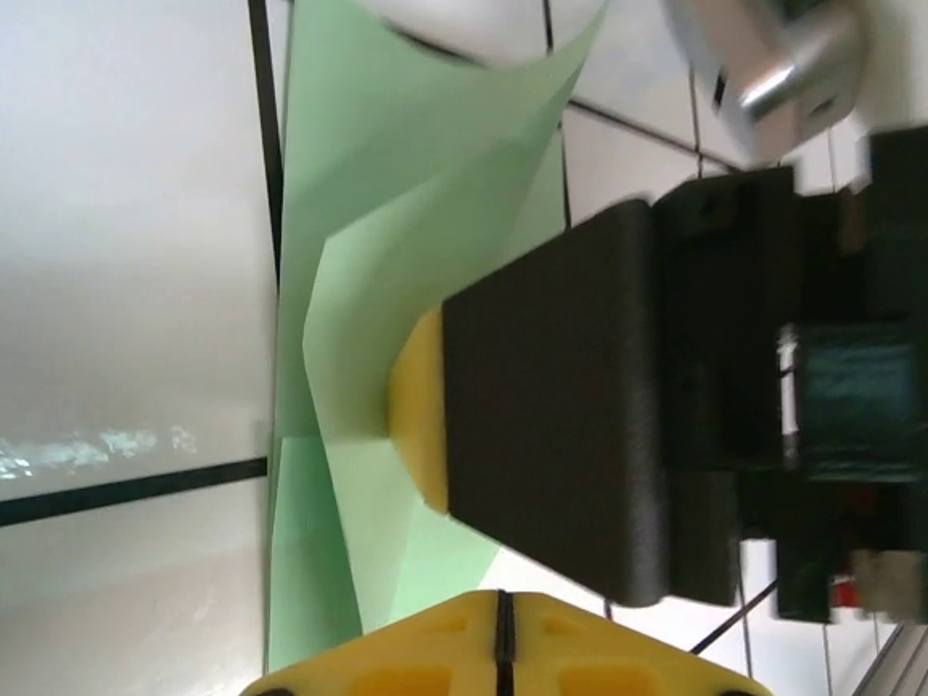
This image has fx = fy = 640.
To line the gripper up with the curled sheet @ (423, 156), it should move 1 inch left and 2 inches up.
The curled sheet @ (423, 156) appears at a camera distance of 6 inches.
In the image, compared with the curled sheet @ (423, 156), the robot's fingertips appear lower.
